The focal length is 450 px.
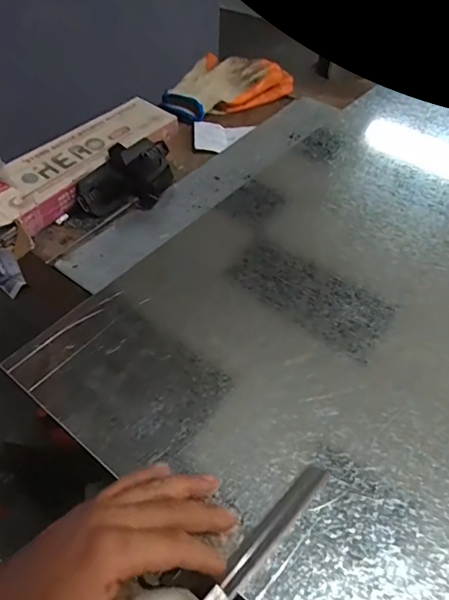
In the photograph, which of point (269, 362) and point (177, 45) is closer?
point (269, 362)

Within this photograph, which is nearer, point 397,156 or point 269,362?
point 269,362

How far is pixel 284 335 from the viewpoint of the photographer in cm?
46.0

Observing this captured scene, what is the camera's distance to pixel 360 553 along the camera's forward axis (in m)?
0.328

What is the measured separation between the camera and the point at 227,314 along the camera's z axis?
47.0cm

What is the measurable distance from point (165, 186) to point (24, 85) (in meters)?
1.383

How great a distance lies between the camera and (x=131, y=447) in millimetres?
376

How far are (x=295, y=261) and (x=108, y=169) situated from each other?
27.9 centimetres

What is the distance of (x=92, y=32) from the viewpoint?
1804 millimetres

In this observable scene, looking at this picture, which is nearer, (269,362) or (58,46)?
(269,362)

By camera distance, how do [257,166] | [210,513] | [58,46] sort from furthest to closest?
[58,46] > [257,166] > [210,513]

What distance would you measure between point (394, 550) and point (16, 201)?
0.523 metres

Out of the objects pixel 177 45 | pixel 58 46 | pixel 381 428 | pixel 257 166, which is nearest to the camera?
pixel 381 428

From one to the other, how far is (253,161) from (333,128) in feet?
0.536

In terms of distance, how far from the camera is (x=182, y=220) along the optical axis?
1.903 ft

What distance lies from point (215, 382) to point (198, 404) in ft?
0.090

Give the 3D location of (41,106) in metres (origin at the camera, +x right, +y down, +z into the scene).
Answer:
(-0.718, -0.760, 1.755)

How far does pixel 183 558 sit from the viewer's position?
276mm

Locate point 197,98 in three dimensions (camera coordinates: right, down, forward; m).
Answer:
(-0.044, -0.323, 0.718)

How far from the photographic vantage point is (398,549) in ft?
1.078

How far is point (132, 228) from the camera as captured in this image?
563 mm

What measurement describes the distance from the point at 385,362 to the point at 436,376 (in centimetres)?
4.7

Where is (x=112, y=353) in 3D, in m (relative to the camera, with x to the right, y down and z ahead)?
(-0.110, 0.052, 0.439)
